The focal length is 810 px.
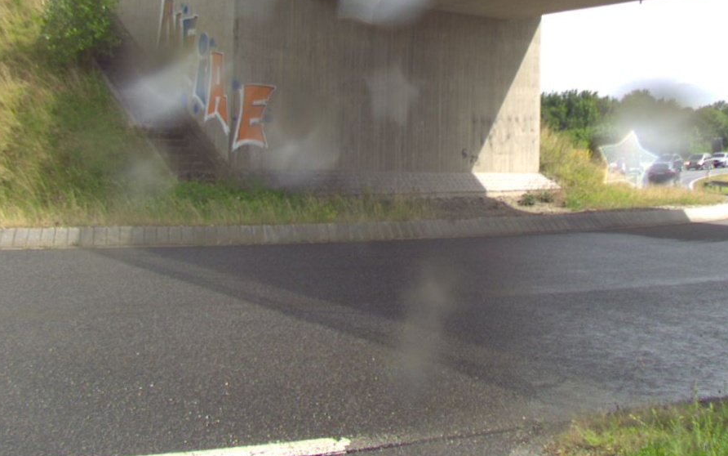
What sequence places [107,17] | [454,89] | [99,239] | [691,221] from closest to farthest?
[99,239]
[691,221]
[107,17]
[454,89]

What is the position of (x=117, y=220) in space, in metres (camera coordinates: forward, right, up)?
(12.38, -3.73, 0.12)

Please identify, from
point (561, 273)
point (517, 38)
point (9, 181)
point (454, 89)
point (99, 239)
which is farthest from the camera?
point (517, 38)

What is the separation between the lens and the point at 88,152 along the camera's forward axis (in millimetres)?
16733

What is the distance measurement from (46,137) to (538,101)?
14930mm

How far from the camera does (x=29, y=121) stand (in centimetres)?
1721

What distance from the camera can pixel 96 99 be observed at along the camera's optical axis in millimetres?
18425

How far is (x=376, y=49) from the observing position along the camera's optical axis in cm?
2087

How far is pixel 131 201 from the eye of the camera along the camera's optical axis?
595 inches

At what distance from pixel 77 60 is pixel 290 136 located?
5.48m

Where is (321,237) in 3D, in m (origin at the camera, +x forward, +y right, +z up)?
(12.72, -0.67, -0.14)

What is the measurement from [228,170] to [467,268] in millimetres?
9401

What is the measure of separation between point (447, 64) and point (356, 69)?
3408 mm

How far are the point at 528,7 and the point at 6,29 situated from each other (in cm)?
1371

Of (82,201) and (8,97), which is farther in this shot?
(8,97)

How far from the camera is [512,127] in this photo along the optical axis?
24.6m

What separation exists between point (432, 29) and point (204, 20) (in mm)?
6528

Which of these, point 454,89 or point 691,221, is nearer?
point 691,221

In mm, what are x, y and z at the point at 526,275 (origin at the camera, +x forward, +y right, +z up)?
(9712, 1921, -539)

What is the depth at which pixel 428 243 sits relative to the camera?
12699 millimetres

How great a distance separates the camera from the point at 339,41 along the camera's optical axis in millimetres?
20087

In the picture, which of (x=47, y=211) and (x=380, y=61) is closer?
(x=47, y=211)

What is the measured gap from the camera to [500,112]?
24.2 m
